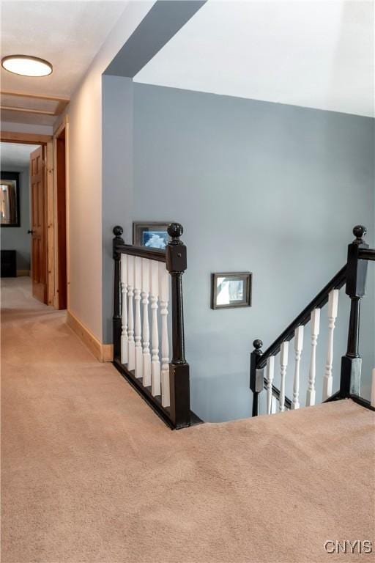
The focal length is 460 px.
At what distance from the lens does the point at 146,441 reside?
81.0 inches

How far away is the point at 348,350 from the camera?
2.60m

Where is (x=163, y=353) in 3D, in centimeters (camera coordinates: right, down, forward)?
(-12, 38, 244)

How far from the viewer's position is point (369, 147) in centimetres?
518

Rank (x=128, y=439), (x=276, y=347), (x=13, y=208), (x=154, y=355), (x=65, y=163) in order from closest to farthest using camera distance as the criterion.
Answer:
(x=128, y=439) < (x=154, y=355) < (x=276, y=347) < (x=65, y=163) < (x=13, y=208)

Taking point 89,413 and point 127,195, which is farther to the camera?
point 127,195

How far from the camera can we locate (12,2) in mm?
2617

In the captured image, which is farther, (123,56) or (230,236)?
(230,236)

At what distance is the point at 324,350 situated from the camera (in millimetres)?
4992

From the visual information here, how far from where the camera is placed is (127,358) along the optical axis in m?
3.17

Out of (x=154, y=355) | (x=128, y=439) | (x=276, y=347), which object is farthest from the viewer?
(x=276, y=347)

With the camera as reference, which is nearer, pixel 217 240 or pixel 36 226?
pixel 217 240

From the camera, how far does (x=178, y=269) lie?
86.8 inches

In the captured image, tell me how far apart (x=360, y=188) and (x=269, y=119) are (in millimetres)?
1379

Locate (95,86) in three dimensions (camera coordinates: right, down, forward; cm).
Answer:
(-68, -144, 342)

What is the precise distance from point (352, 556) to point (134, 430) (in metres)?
1.11

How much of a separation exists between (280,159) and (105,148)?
6.84ft

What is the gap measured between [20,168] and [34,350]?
7.06m

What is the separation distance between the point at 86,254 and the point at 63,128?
1745 mm

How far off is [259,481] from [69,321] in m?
3.29

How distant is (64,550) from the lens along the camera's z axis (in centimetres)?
137

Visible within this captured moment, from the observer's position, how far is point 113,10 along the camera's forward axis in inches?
106

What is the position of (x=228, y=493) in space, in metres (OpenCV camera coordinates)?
(0.15, 0.75, 1.63)
